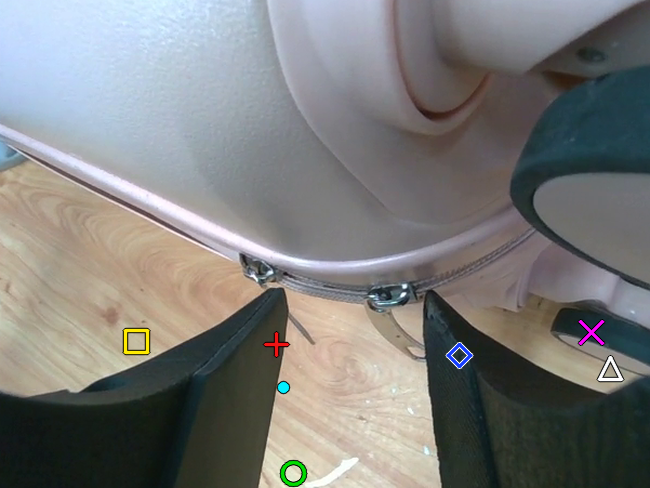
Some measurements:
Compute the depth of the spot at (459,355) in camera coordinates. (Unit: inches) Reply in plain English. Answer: It's about 3.5 inches away.
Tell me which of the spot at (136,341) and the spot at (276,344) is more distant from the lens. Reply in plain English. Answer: I think the spot at (136,341).
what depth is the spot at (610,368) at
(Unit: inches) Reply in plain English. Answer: About 8.3 inches.
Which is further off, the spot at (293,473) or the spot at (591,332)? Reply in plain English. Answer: The farther one is the spot at (293,473).
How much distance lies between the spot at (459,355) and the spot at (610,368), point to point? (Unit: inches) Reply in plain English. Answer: Best guess: 6.7 inches.
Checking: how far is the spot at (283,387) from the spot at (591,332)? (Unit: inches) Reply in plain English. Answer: Around 6.9 inches.
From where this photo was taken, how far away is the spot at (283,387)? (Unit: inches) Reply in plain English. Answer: Looks like 11.2 inches.
